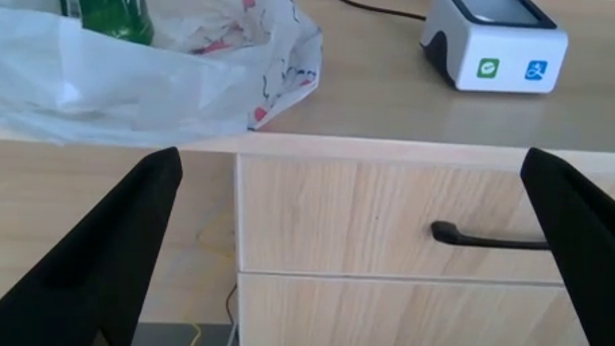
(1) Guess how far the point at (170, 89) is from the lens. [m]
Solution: 0.193 m
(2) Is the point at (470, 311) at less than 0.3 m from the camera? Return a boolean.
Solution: False
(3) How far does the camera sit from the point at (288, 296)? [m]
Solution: 0.418 m
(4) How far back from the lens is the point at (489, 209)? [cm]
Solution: 35.1 cm
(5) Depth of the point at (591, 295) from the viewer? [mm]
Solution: 93 mm
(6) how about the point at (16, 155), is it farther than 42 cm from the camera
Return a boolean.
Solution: True
